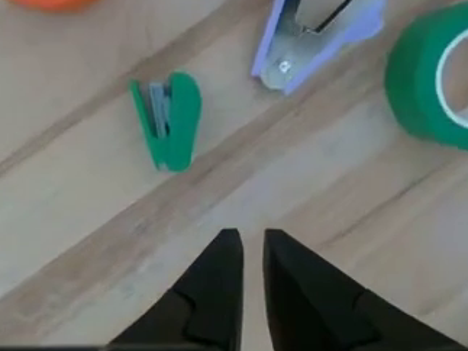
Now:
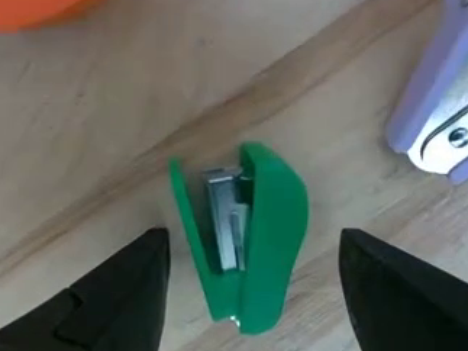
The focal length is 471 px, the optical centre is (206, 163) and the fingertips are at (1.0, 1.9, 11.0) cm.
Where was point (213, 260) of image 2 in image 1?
[153, 131]
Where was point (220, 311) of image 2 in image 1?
[159, 156]
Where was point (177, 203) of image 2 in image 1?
[135, 103]
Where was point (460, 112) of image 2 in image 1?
[283, 52]
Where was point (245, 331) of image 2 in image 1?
[171, 169]
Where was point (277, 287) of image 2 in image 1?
[186, 139]
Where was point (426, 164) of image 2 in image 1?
[271, 83]
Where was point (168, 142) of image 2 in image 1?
[132, 71]
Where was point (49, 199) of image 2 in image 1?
[70, 102]
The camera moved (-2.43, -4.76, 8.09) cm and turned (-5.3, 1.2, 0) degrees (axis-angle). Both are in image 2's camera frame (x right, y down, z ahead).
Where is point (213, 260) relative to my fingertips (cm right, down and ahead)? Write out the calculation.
Same point in image 1: (153, 131)
Lens distortion: small
Corrected for the turn = (153, 131) rotated by (5.3, -1.2, 0) degrees = (142, 87)
Disparity in y = 87 - 260 = -173 px
Pixels from centre = 87 - 163 = -76 px
Depth = (focal length * move down - pixels from centre * move ahead) / disparity = (471 * (-4.76) - (-76) * 8.09) / (-173) = (-2241.96 - (-614.84)) / (-173) = -1627.12 / (-173) = 9.4 cm
Right of the camera = (x - centre x) * depth / focal length = (213 - 206) * 9.4 / 471 = 0.1 cm
Down from the camera = (y - centre y) * depth / focal length = (260 - 163) * 9.4 / 471 = 1.9 cm
From the fingertips = (right, down, depth) - fingertips = (0.1, 1.9, 9.4) - (1.0, 1.9, 11.0) = (-0.9, 0.0, -1.6) cm
Between the fingers? yes
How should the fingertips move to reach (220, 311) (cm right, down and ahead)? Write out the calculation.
Same point in image 1: (159, 156)
Lens distortion: small
Corrected for the turn = (159, 156) rotated by (5.3, -1.2, 0) degrees = (149, 112)
Disparity in y = 112 - 311 = -199 px
Pixels from centre = 112 - 163 = -51 px
Depth = (focal length * move down - pixels from centre * move ahead) / disparity = (471 * (-4.76) - (-51) * 8.09) / (-199) = (-2241.96 - (-412.59)) / (-199) = -1829.37 / (-199) = 9.2 cm
Right of the camera = (x - centre x) * depth / focal length = (220 - 206) * 9.2 / 471 = 0.3 cm
Down from the camera = (y - centre y) * depth / focal length = (311 - 163) * 9.2 / 471 = 2.9 cm
From the fingertips = (right, down, depth) - fingertips = (0.3, 2.9, 9.2) - (1.0, 1.9, 11.0) = (-0.7, 1.0, -1.8) cm
Between the fingers? yes
